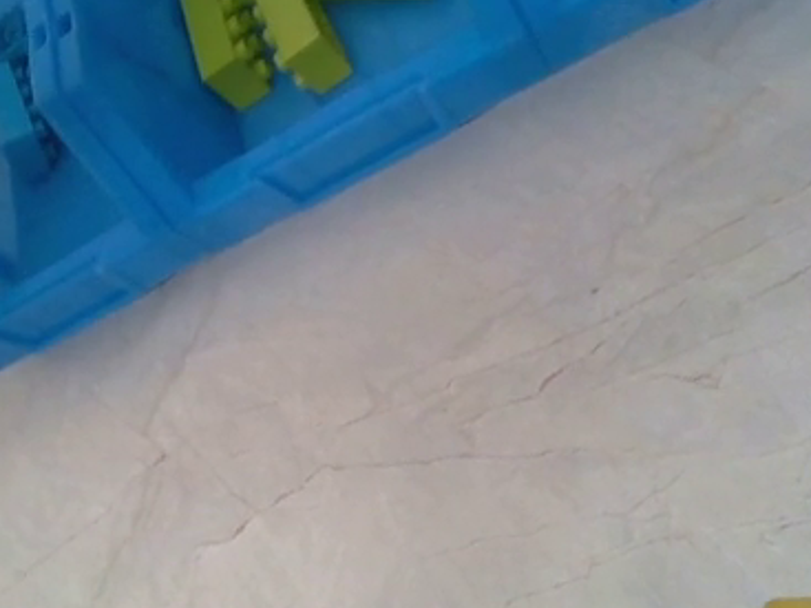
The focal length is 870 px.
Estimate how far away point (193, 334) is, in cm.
40.0
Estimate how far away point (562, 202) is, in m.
0.325
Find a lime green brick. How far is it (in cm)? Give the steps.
Position in the image: (301, 36)
Endpoints: (267, 34), (322, 7)
Size in pixels = sqrt((322 - 267)^2 + (34 - 7)^2) = 61 px
Real size ≈ 2.7 cm
Distance from the camera = focal length * real size / size in pixels = 870 * 2.7 / 61 = 38.5 cm
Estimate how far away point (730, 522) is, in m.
0.267
